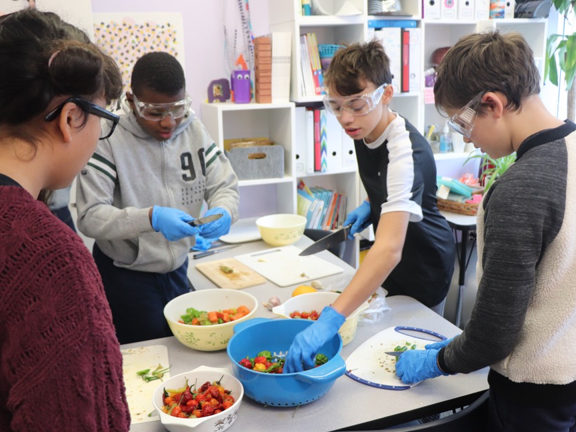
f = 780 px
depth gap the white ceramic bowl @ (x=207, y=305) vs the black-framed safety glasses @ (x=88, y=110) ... 2.7ft
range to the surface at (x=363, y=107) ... 7.6ft
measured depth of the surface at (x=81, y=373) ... 4.5ft
